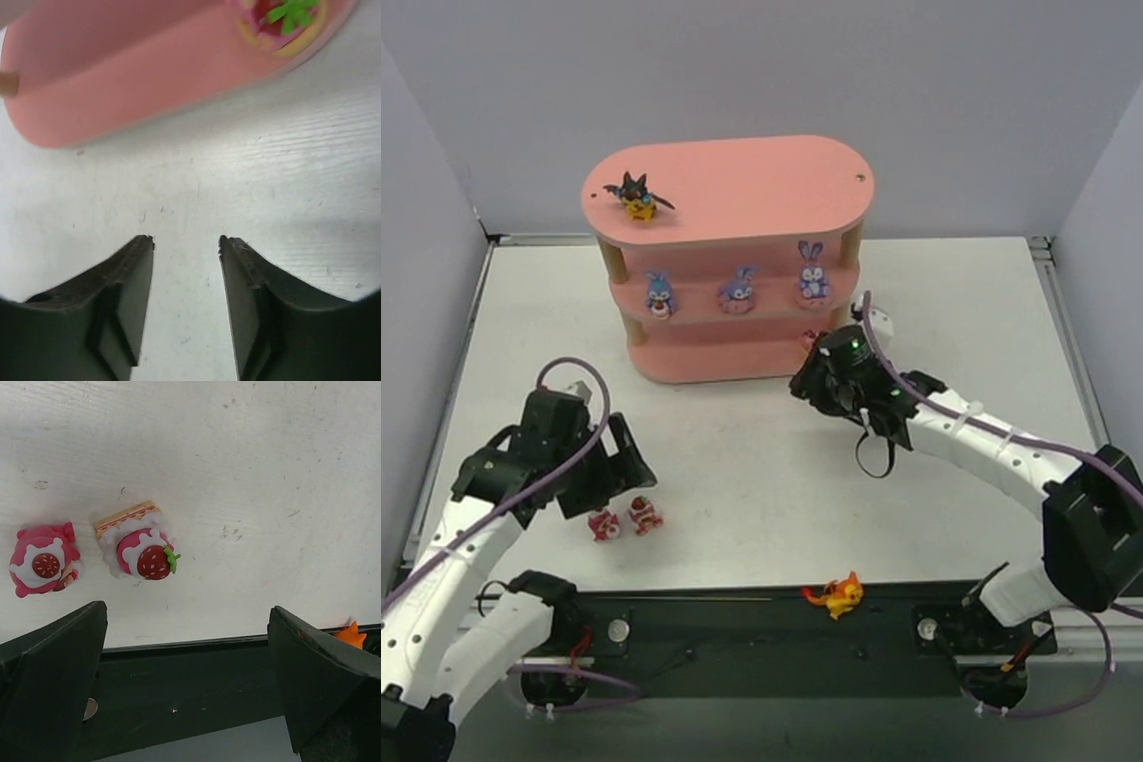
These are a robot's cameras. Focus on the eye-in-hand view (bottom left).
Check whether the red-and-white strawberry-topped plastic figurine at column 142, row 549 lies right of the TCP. No
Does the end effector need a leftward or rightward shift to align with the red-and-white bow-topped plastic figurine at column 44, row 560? left
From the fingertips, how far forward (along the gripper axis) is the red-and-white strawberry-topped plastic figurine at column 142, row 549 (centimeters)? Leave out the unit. 5.0
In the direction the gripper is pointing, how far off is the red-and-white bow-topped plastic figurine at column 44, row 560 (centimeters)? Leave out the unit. 2.7
